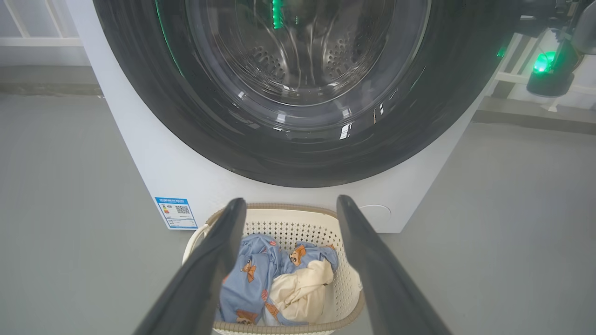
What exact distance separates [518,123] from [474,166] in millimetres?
701

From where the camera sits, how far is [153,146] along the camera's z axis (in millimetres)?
389

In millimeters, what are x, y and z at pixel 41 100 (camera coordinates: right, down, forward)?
(-1206, -294, 1022)

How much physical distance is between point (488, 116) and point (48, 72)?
233.2cm

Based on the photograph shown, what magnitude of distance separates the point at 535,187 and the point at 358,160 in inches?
35.81

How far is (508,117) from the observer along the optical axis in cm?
123.6

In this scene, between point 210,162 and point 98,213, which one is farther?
point 98,213

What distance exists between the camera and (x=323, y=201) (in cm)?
49.2

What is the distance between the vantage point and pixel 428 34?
0.27 metres

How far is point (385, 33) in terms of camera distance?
315 mm

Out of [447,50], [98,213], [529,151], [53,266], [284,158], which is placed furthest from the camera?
[529,151]

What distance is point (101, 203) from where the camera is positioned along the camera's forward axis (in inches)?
23.79

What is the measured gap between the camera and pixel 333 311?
41.9 centimetres

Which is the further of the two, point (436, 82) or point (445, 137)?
point (445, 137)

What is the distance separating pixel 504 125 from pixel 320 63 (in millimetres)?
1408

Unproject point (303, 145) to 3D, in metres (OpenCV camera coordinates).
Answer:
(0.012, -0.026, 0.368)

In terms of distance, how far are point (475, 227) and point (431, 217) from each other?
12.5 centimetres

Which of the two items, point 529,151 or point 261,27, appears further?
point 529,151

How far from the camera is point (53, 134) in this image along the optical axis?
0.82 metres

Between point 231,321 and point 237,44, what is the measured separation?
0.45 meters

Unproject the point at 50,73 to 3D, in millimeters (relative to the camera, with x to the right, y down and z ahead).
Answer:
(-1227, -445, 1075)

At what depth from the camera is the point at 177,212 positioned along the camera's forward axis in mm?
504

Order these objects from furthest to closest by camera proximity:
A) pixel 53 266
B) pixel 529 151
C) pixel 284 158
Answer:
1. pixel 529 151
2. pixel 53 266
3. pixel 284 158
